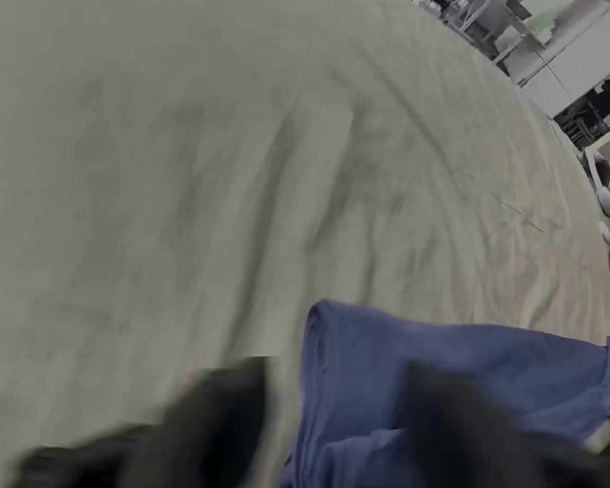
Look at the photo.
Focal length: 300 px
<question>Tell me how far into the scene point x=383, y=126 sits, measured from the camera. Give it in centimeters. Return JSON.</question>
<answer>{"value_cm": 27.7}</answer>
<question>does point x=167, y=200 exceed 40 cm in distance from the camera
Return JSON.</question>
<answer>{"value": false}</answer>
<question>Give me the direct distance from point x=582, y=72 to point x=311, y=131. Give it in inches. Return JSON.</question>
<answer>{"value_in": 135.3}</answer>
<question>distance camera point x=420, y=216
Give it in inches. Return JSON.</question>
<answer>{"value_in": 9.6}</answer>
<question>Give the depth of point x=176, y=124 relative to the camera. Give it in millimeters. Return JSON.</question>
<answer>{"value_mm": 179}</answer>
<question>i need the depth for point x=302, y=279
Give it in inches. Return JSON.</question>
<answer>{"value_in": 6.9}</answer>
